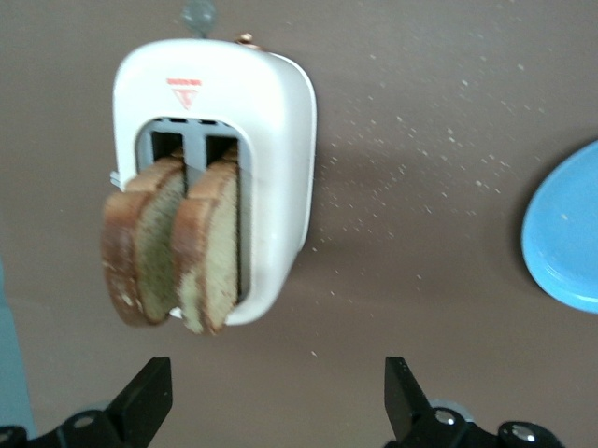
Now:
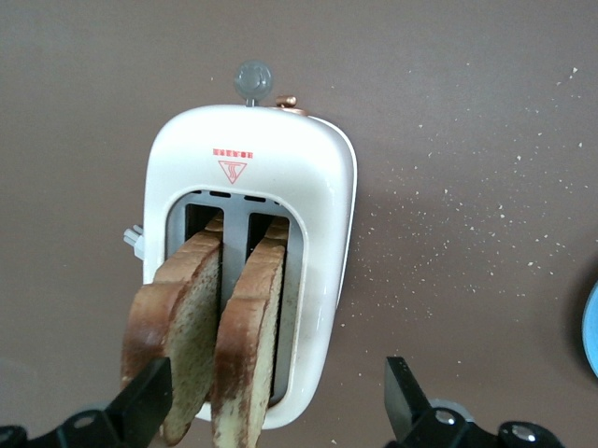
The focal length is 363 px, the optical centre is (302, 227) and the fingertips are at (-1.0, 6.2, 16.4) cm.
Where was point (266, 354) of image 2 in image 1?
[226, 254]
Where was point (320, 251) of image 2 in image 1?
[268, 165]
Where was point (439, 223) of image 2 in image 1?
[395, 150]
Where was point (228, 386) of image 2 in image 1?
[183, 263]
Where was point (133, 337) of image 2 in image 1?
[108, 231]
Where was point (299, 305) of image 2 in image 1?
[252, 213]
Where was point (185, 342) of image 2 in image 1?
[155, 242]
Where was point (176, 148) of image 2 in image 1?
[135, 81]
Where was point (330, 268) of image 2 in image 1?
[276, 179]
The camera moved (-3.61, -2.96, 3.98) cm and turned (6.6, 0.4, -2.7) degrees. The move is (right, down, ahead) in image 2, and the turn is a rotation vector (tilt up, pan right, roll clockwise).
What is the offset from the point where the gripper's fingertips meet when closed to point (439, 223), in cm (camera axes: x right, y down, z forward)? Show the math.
Same point in image 1: (395, 150)
Lens distortion: small
Corrected for the turn = (395, 150) rotated by (-6.6, -0.4, 2.7) degrees = (393, 197)
Parallax in x = 393 − 439 = -46 px
Pixels from centre = 393 − 302 = 91 px
Depth = (focal length × move right − pixels from centre × move ahead) ÷ parallax = (363 × (-3.61) − 91 × 3.98) ÷ (-46) = (-1310.43 − 362.18) ÷ (-46) = -1672.61 ÷ (-46) = 36.4 cm
Right of the camera = (x − centre x) × depth ÷ focal length = (439 − 302) × 36.4 ÷ 363 = 13.7 cm
Down from the camera = (y − centre y) × depth ÷ focal length = (223 − 227) × 36.4 ÷ 363 = -0.4 cm
From the fingertips = (right, down, depth) − fingertips = (13.7, -0.4, 36.4) − (-1.0, 6.2, 16.4) = (14.7, -6.6, 20.0) cm
Is that point where the fingertips would close? no
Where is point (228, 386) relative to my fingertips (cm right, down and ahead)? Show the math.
Same point in image 1: (183, 263)
Lens distortion: small
Corrected for the turn = (183, 263) rotated by (-6.6, -0.4, 2.7) degrees = (175, 300)
Parallax in y = 300 − 386 = -86 px
Pixels from centre = 300 − 227 = 73 px
Depth = (focal length × move down − pixels from centre × move ahead) ÷ parallax = (363 × (-2.96) − 73 × 3.98) ÷ (-86) = (-1074.48 − 290.54) ÷ (-86) = -1365.02 ÷ (-86) = 15.9 cm
Right of the camera = (x − centre x) × depth ÷ focal length = (228 − 302) × 15.9 ÷ 363 = -3.2 cm
Down from the camera = (y − centre y) × depth ÷ focal length = (386 − 227) × 15.9 ÷ 363 = 7.0 cm
From the fingertips = (right, down, depth) − fingertips = (-3.2, 7.0, 15.9) − (-1.0, 6.2, 16.4) = (-2.2, 0.8, -0.5) cm
Is that point where the fingertips would close? maybe
